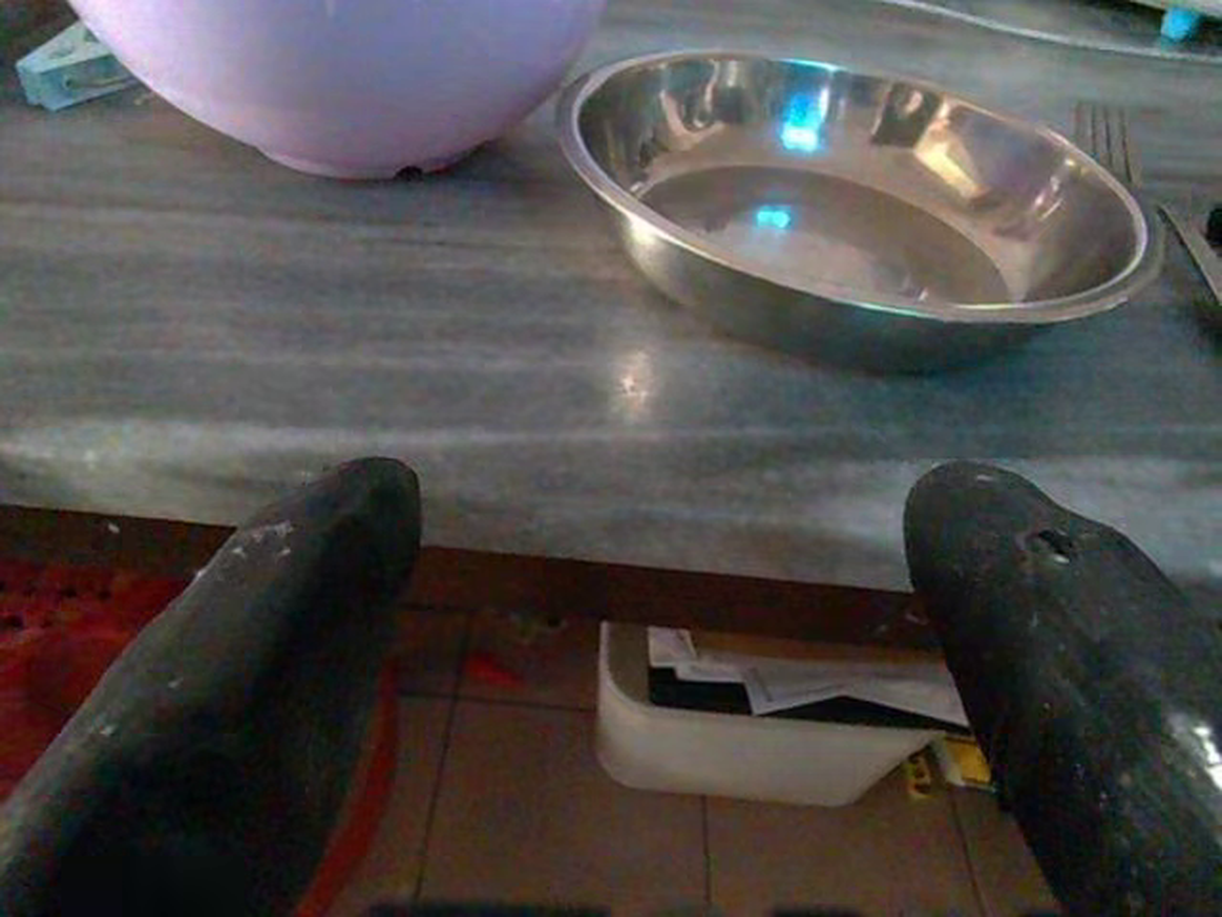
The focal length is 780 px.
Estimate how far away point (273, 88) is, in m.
0.171
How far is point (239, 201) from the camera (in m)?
0.202
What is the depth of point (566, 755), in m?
0.834
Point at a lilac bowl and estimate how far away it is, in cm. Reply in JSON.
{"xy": [346, 79], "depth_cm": 17.1}
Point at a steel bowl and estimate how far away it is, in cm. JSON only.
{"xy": [860, 191], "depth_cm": 24.4}
